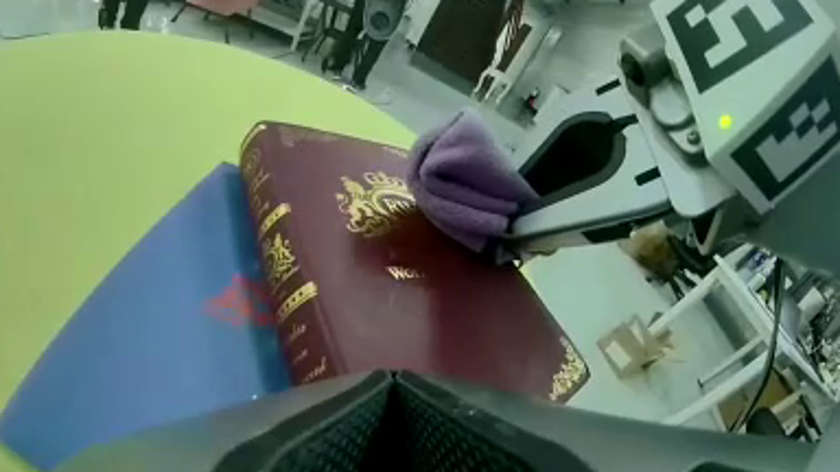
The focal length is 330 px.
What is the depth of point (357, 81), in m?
3.125
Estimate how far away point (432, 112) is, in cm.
367.5
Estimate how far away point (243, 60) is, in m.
0.420
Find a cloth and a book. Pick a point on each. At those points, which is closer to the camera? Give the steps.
Cloth: at (467, 180), depth ≈ 18.8 cm
Book: at (412, 315), depth ≈ 15.3 cm
Comparison: 15.3 < 18.8
Closer: book
